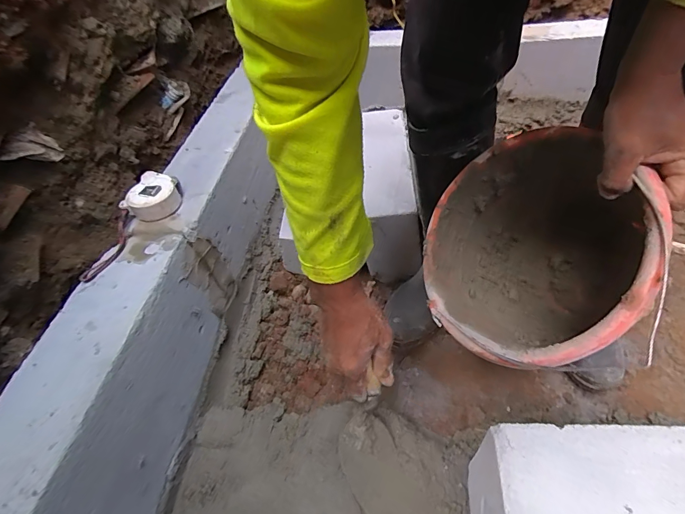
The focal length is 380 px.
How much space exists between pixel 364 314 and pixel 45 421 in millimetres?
312

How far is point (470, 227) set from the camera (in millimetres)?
483

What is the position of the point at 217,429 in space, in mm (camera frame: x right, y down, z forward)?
(-164, 231, 537)

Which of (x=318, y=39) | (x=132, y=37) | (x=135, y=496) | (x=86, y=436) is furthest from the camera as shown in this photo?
(x=132, y=37)

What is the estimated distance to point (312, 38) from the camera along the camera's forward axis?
23.2cm

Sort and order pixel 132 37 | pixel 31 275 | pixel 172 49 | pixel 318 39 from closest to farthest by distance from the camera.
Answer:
pixel 318 39 < pixel 31 275 < pixel 132 37 < pixel 172 49

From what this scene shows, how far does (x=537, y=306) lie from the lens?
48.0 centimetres

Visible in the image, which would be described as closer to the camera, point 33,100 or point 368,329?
point 368,329

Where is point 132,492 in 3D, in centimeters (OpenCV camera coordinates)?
(-22.6, 25.5, 44.9)

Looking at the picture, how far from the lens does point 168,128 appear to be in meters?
0.830

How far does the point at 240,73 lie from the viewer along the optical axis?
0.847 metres

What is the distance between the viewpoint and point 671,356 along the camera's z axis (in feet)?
1.829

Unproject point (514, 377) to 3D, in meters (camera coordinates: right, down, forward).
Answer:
(0.277, 0.191, 0.588)

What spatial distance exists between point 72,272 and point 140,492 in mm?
345

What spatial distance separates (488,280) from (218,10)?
3.063ft

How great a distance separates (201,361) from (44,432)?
0.207 metres

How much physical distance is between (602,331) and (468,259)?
20.7 cm

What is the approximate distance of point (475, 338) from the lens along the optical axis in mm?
369

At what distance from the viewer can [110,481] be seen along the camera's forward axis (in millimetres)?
418

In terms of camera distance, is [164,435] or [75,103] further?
[75,103]

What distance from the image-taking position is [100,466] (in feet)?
1.326

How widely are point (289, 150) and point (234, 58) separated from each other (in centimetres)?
91.5

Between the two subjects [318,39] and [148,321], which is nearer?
[318,39]
